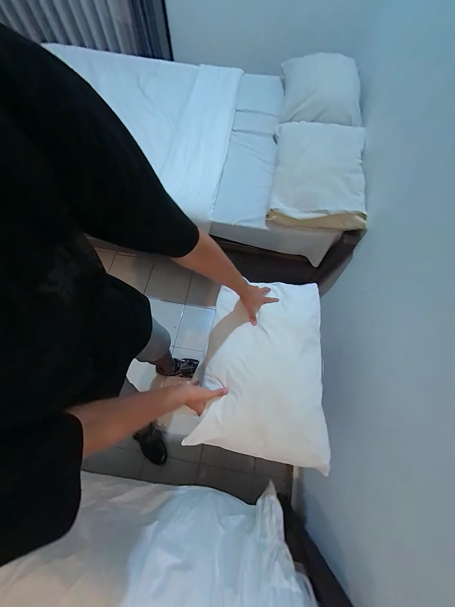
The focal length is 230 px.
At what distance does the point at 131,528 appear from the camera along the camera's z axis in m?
0.721

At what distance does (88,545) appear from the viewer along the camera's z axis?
660 millimetres

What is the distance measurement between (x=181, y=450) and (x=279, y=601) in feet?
2.735

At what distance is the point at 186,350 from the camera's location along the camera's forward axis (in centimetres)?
145.7

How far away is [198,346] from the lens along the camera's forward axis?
1.466 m

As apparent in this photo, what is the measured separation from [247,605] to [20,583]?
0.587m

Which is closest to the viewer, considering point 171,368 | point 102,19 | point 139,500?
point 139,500

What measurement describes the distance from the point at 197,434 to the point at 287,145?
1295mm

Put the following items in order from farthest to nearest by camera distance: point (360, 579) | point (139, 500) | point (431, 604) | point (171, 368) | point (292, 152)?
point (171, 368) → point (292, 152) → point (139, 500) → point (360, 579) → point (431, 604)

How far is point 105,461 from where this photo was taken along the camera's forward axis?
4.033ft

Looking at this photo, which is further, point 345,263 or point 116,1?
point 116,1

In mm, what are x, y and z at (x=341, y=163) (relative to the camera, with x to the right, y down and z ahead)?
(486, -597, 959)

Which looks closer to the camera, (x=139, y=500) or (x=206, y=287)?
(x=139, y=500)

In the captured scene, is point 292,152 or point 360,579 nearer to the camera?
point 360,579

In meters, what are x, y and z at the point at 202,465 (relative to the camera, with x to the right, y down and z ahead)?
(-0.142, 0.920, 1.284)

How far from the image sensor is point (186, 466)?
1.282 metres

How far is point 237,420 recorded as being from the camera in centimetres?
62.9

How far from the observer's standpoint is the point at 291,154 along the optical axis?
3.423ft

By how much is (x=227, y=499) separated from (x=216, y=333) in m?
0.646

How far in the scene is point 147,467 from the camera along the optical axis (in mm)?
1258

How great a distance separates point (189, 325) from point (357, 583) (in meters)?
1.254

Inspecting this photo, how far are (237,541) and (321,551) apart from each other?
1.094ft

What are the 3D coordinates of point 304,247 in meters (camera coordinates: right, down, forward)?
(0.377, -0.275, 1.104)
